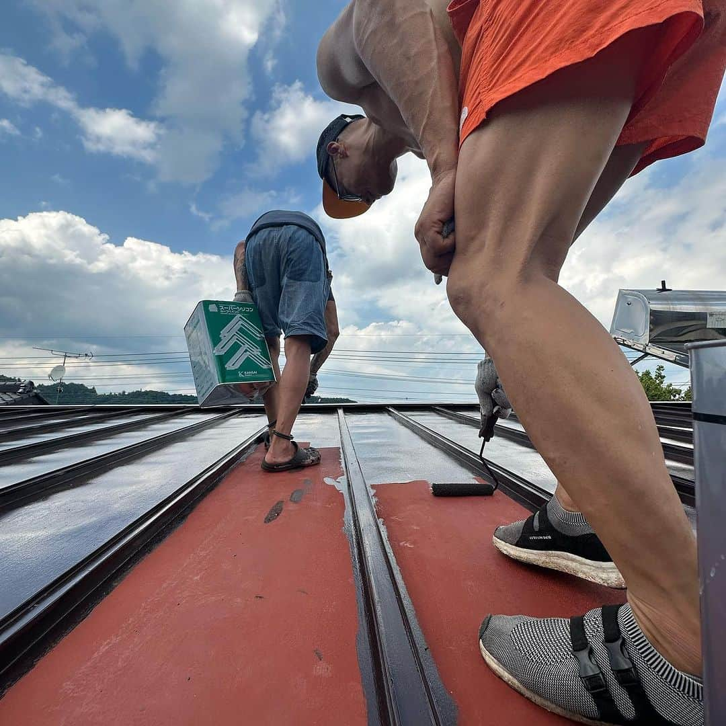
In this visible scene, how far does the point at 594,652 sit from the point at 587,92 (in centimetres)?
76

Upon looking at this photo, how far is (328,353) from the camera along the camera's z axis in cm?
244

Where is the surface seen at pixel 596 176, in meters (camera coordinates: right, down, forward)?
(0.34, -0.27, 0.56)

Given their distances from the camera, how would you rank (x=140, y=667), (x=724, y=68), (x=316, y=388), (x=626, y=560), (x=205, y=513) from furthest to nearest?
1. (x=316, y=388)
2. (x=205, y=513)
3. (x=724, y=68)
4. (x=140, y=667)
5. (x=626, y=560)

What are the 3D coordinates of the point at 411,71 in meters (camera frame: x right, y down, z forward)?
(0.09, -0.57, 0.75)

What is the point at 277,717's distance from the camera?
1.58ft

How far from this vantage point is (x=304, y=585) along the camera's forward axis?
0.76 metres

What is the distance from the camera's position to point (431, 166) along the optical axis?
73 centimetres

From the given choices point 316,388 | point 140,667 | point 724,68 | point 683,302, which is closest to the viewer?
point 140,667

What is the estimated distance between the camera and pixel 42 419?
3203 mm

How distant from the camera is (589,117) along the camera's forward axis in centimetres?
54

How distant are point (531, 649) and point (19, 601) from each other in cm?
85

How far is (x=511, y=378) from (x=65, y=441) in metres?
2.49

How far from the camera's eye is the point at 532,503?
1.17 metres

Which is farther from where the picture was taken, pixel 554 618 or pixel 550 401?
pixel 554 618

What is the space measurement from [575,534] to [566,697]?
0.32m

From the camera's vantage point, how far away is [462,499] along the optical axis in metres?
1.21

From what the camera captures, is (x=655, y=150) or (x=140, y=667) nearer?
(x=140, y=667)

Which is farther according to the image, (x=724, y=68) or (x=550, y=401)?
(x=724, y=68)

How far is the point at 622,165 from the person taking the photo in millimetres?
788

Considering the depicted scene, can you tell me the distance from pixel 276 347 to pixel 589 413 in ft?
5.97

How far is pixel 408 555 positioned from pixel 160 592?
20.1 inches

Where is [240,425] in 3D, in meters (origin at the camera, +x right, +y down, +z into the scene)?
(-0.97, 0.50, 3.03)
